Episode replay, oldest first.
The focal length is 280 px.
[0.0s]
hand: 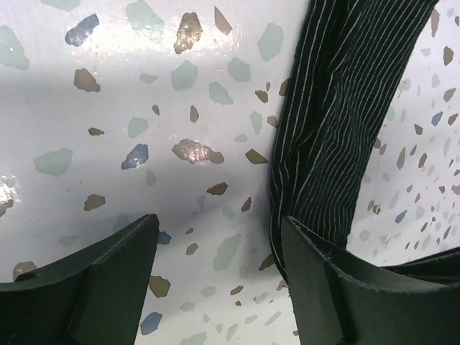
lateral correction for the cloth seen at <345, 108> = right
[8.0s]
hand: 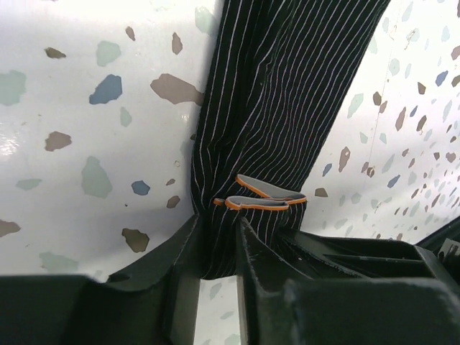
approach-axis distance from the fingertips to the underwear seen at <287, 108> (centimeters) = 5.9
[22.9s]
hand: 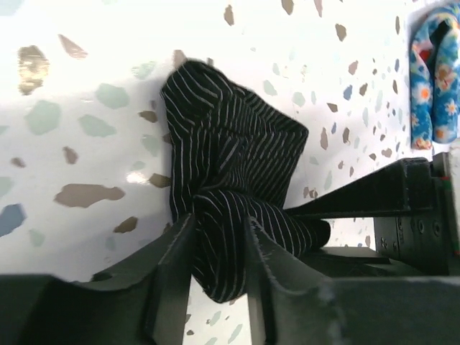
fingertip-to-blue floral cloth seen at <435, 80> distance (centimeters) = 38.3
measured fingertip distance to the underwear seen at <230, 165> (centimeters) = 3.5
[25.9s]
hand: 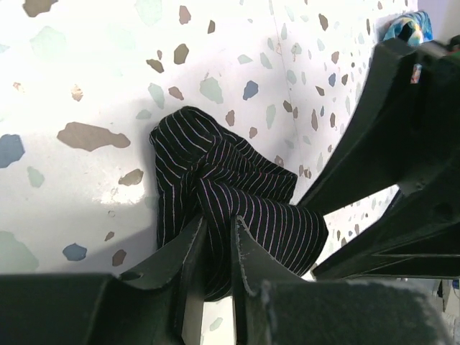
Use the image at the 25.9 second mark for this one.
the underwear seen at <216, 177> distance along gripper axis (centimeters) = 2.1
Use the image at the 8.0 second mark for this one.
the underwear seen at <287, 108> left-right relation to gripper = right
